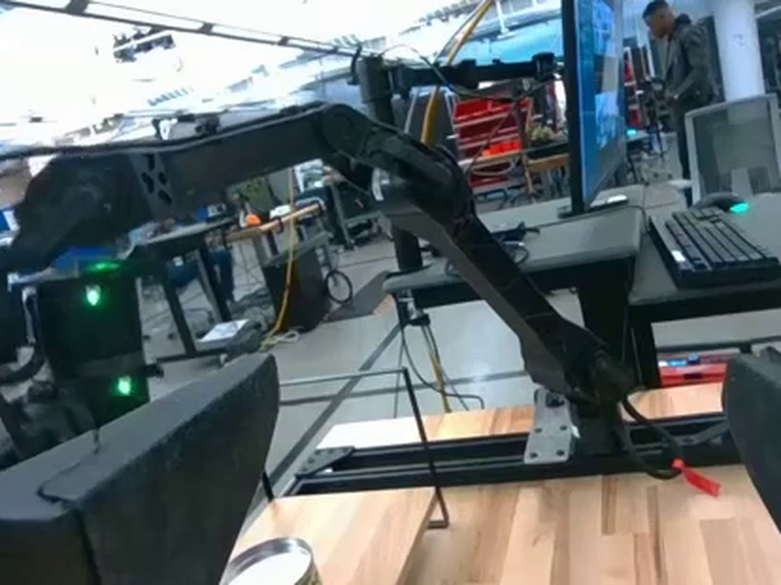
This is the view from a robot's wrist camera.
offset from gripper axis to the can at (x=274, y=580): Left by 12.3cm / down by 26.4cm.
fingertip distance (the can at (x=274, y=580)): 35.6cm.
